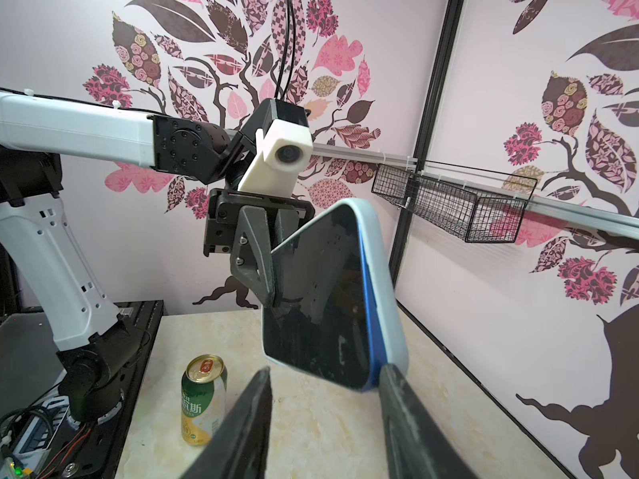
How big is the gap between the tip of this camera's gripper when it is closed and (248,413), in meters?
0.030

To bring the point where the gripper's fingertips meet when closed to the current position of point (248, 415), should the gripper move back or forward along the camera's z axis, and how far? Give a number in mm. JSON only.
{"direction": "back", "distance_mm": 23}

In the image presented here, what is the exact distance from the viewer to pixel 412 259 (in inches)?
36.07

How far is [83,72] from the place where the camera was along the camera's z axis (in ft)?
1.785

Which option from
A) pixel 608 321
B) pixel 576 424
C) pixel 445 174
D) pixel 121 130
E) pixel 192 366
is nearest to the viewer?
pixel 121 130

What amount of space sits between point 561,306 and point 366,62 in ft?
2.337

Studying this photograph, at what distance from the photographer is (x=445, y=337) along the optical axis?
0.783 metres

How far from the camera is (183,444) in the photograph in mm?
434

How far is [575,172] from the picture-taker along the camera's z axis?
0.500 metres

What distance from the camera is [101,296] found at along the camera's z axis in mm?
402

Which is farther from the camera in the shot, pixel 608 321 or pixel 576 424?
pixel 576 424

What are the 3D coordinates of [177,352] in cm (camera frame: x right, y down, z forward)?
(-30.6, 22.7, 59.6)

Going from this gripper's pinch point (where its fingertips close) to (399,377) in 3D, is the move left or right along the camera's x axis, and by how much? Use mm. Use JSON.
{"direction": "right", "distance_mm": 24}

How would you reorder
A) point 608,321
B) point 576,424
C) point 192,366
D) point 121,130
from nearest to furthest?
1. point 121,130
2. point 192,366
3. point 608,321
4. point 576,424

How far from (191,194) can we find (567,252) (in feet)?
2.773

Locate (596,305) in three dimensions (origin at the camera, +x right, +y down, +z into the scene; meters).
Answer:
(0.506, 0.113, 0.485)

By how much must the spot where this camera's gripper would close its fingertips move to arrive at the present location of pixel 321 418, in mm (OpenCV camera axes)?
(4, 260, 408)

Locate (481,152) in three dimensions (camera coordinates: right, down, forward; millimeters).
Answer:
(419, -212, 675)

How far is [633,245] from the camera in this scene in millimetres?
438

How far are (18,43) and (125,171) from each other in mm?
262

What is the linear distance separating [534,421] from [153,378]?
77.3 cm

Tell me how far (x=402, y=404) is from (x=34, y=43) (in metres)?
0.816

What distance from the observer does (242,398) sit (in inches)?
3.12

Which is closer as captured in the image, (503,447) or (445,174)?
(503,447)

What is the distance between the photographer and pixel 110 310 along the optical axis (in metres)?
0.410

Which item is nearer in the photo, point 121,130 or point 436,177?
point 121,130

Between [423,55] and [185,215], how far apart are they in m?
0.803
